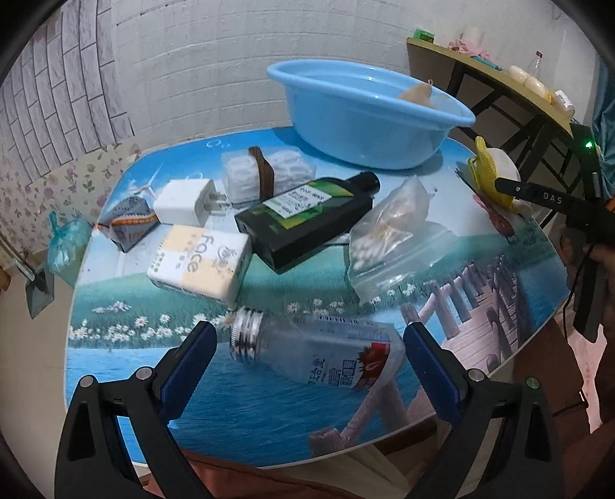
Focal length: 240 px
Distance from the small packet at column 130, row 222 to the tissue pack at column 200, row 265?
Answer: Approx. 8.5 cm
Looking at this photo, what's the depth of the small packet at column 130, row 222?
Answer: Approx. 14.9 cm
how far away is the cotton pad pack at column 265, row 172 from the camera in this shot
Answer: Approx. 17.3 cm
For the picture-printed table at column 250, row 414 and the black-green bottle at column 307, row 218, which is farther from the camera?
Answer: The black-green bottle
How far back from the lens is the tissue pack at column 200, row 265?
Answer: Approx. 13.3 cm
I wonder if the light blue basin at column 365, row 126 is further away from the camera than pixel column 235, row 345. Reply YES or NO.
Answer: YES
